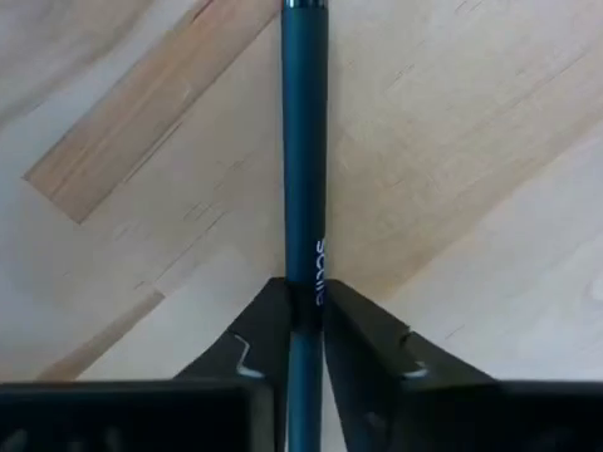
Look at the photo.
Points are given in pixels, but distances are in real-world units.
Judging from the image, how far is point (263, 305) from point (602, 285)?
11.8 centimetres
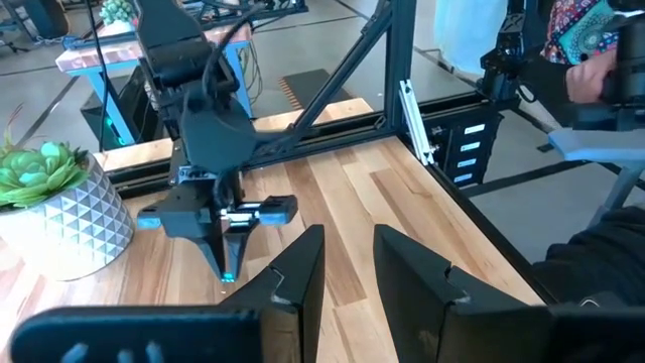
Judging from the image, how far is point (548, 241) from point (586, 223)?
24.4 centimetres
